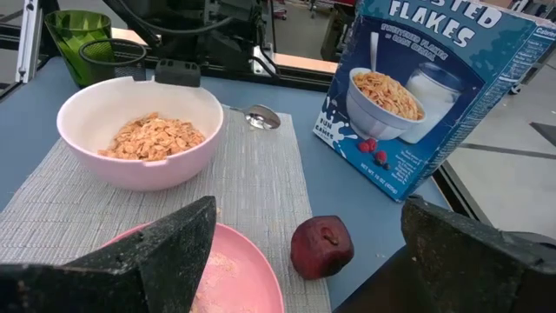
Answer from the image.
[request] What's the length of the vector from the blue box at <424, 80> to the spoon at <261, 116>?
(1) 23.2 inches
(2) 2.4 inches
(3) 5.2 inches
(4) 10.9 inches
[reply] 4
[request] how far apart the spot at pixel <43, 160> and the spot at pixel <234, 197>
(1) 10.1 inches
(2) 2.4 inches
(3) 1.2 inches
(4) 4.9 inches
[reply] 1
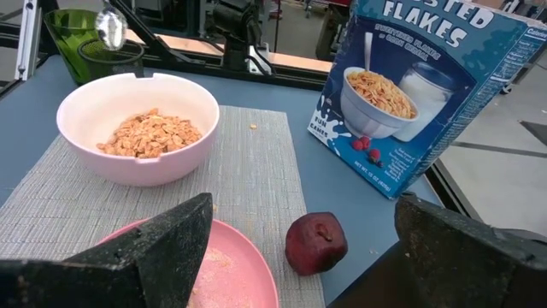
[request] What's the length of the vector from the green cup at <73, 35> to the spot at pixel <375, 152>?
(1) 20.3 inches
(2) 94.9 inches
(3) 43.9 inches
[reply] 1
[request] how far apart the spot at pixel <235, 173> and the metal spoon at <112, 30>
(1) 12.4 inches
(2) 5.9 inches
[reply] 1
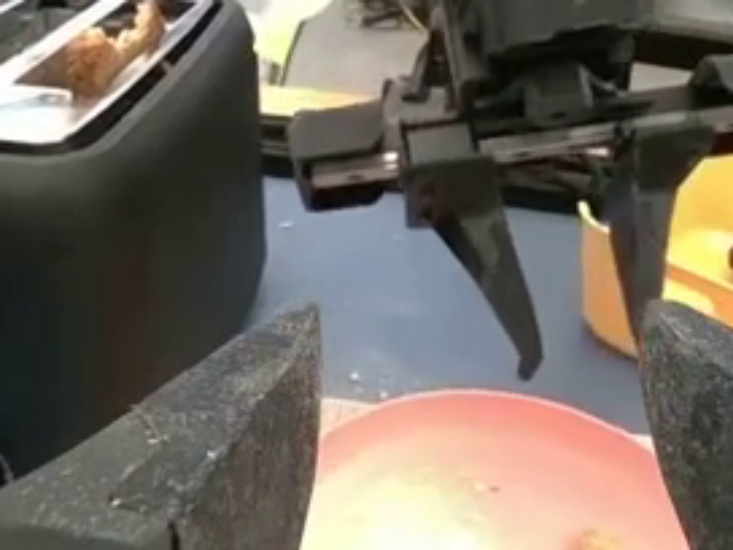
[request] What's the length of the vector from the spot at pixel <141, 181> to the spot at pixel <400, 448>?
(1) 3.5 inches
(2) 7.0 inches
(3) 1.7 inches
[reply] 2
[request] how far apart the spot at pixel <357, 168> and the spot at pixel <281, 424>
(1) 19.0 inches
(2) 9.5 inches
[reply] 2
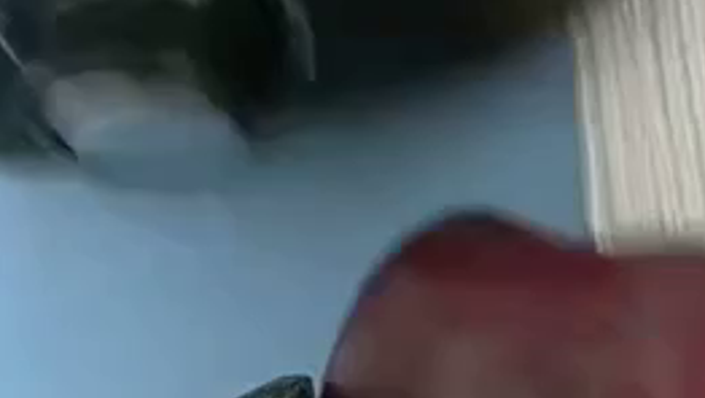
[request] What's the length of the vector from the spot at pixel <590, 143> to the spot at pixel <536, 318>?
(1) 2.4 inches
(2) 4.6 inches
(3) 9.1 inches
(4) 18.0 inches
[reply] 1
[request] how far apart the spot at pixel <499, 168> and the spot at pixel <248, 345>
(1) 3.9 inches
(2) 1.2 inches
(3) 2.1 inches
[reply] 3
